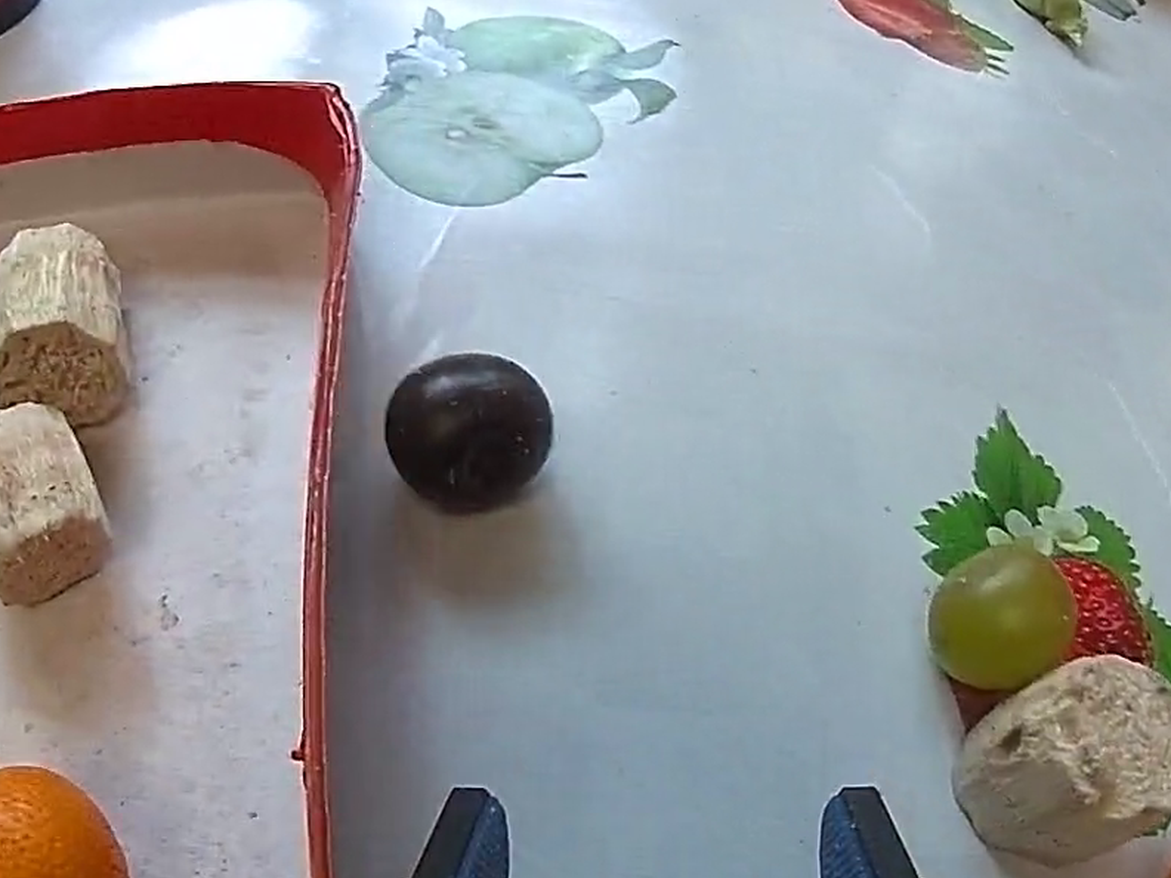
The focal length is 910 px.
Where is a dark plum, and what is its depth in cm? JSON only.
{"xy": [467, 423], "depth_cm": 14.3}
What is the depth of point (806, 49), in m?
0.254
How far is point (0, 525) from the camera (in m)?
0.115
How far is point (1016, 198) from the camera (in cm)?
24.1
